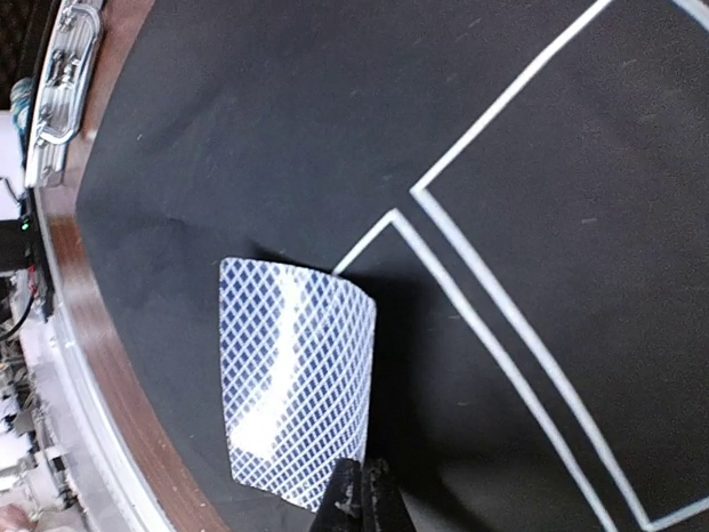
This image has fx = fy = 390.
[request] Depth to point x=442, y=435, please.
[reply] The range from the camera to point x=442, y=435 is 83 mm.
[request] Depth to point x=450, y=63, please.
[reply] The range from the camera to point x=450, y=63 is 72 mm.
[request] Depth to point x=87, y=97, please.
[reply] The range from the camera to point x=87, y=97 is 215 mm.
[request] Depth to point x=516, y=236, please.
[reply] The range from the camera to point x=516, y=236 is 70 mm.
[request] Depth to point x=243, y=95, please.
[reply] The range from the camera to point x=243, y=95 is 107 mm.
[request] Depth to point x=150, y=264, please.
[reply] The range from the camera to point x=150, y=264 is 146 mm.
